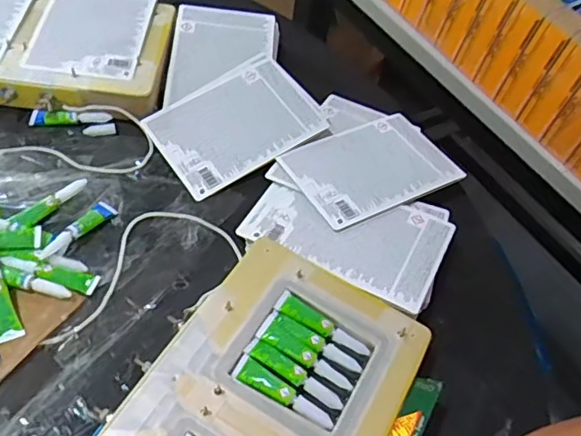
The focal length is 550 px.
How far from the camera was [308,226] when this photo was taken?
0.516m

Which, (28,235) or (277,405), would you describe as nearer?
(277,405)

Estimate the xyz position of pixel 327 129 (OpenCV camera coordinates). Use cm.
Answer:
(4.1, -9.7, 60.5)

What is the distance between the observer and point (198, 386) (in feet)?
1.299

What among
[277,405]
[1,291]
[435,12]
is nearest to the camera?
[277,405]

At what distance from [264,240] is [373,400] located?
0.161 metres

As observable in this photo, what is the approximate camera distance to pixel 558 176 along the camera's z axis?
24.51 inches

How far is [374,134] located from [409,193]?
85 mm

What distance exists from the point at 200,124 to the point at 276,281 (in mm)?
214

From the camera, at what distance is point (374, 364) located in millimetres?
428

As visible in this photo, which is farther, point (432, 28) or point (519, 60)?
point (432, 28)

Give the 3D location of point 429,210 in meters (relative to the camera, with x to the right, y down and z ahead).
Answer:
(0.136, -0.007, 0.541)

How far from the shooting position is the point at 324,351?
1.414 ft

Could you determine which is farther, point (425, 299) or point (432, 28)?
point (432, 28)

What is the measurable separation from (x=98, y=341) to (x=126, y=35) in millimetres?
347

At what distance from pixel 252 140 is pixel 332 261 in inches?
6.67

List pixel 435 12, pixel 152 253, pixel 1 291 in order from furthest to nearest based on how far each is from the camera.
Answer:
1. pixel 435 12
2. pixel 152 253
3. pixel 1 291

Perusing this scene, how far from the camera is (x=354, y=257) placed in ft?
1.605

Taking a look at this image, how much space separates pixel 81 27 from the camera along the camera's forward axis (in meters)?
0.611

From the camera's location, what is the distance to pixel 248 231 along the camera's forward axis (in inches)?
20.26

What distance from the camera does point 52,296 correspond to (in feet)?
1.482

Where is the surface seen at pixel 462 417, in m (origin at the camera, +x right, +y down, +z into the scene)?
(0.142, 0.164, 0.455)

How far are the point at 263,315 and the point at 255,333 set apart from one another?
0.017 m
